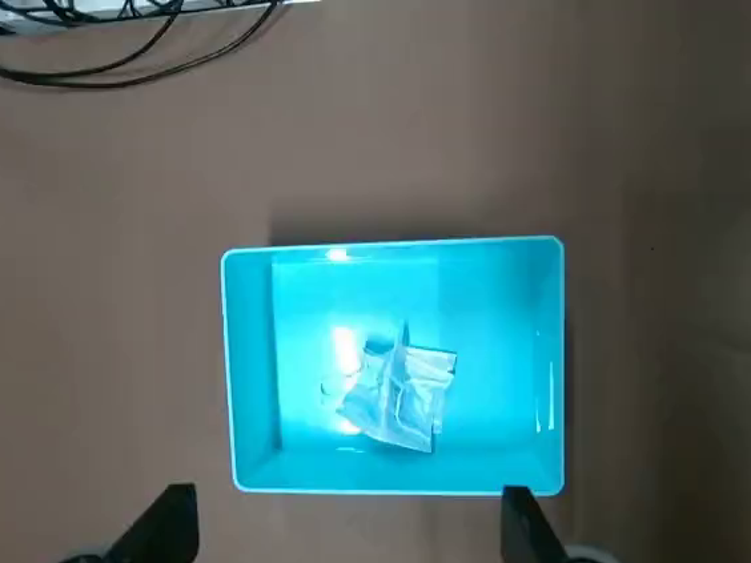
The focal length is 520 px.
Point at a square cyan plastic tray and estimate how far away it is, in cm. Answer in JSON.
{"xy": [302, 306], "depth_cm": 59.8}
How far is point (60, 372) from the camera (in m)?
0.638
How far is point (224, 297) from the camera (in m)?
0.503
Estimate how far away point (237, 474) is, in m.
0.518
